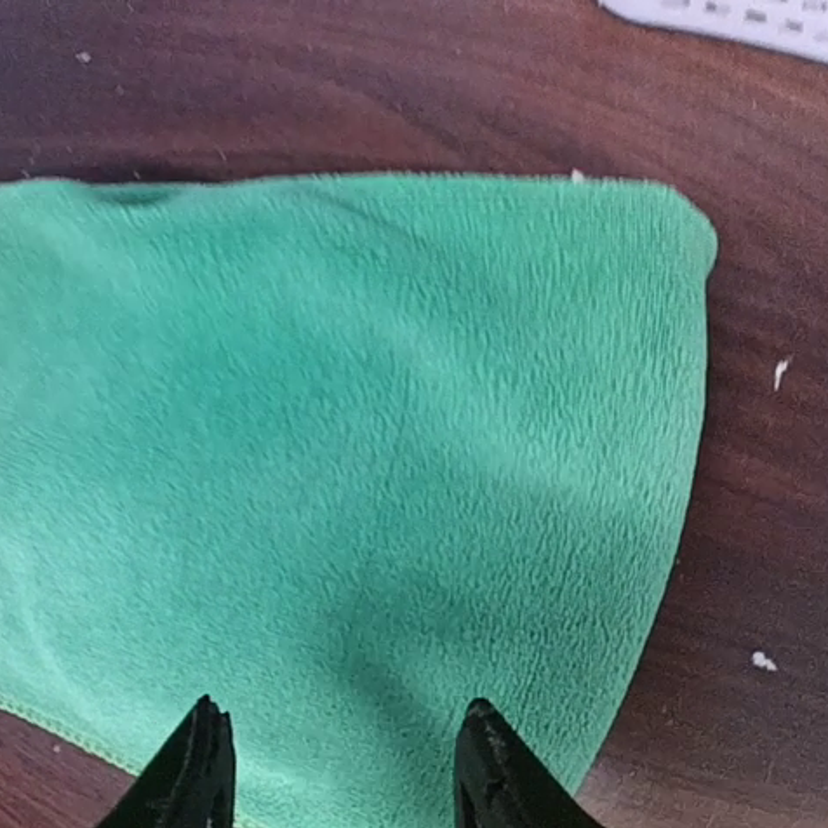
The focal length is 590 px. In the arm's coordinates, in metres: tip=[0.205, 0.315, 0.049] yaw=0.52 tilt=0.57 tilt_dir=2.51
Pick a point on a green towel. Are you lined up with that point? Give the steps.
Green towel: at (326, 453)
Spot straight below the gripper: (373, 679)
Gap right in the picture ≈ -0.008 m
Gap up in the picture ≈ 0.050 m
Picture right, in the arm's axes = (cos(yaw), sin(yaw)) = (cos(0.52), sin(0.52)) = (0.868, 0.497)
Picture up, in the arm's axes = (-sin(yaw), cos(yaw)) = (-0.497, 0.868)
Move = gap right × picture right + gap up × picture up = -0.008 × (0.868, 0.497) + 0.050 × (-0.497, 0.868) = (-0.032, 0.039) m
New position = tip + move = (0.205, 0.315) + (-0.032, 0.039) = (0.173, 0.354) m
Distance to move = √((-0.032)² + 0.039²) = 0.050 m
Lined up (within 0.02 m)? 0.050 ≥ 0.02, so no
